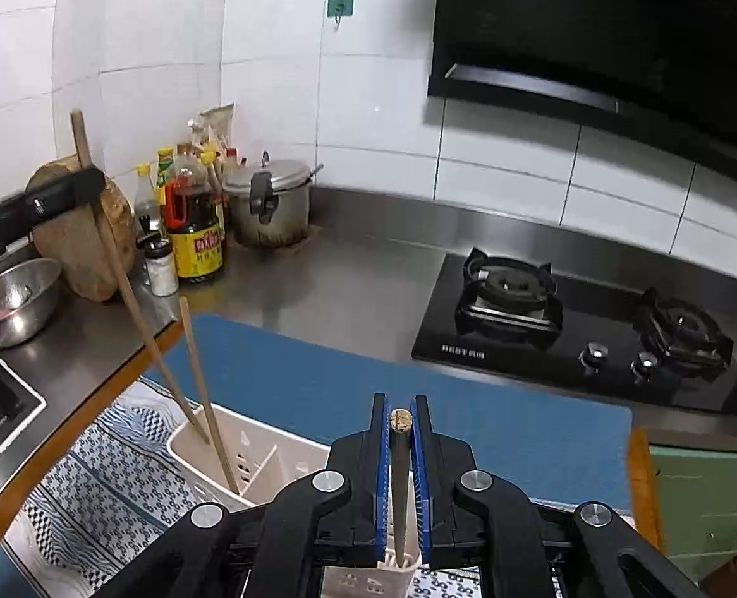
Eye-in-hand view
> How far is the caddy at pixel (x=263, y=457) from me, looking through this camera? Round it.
29 centimetres.
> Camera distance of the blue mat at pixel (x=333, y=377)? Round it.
51 centimetres.
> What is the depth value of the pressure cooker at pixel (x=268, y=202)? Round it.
77 centimetres.
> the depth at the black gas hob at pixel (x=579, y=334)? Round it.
68 centimetres.
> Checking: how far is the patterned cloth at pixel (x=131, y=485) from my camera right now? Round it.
34 centimetres.
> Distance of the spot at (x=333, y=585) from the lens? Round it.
25 centimetres.
